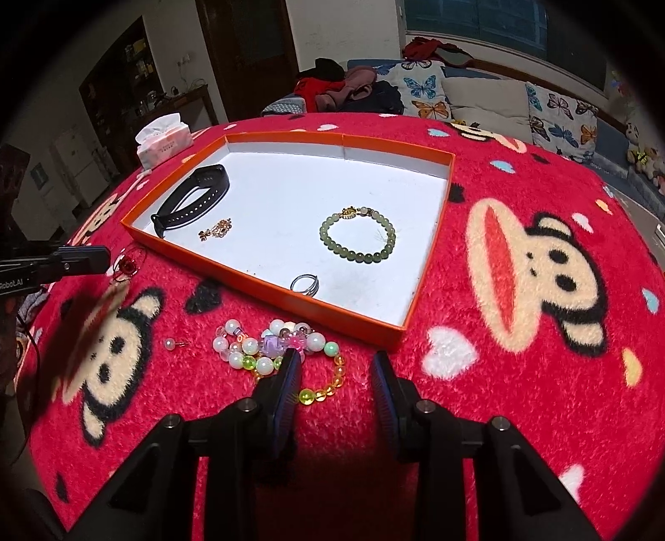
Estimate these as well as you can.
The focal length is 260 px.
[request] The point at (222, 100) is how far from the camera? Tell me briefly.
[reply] Looks like 1959 mm.
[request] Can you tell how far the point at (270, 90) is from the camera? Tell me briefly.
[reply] Somewhere near 1868 mm.
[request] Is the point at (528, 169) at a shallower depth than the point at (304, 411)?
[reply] no
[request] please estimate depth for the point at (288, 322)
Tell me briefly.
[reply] About 145 mm from the camera.
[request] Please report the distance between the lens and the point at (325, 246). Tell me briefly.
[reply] Its depth is about 183 mm.
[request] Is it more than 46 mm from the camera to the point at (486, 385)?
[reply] yes
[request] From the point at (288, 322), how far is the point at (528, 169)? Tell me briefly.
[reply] They're about 329 mm apart.
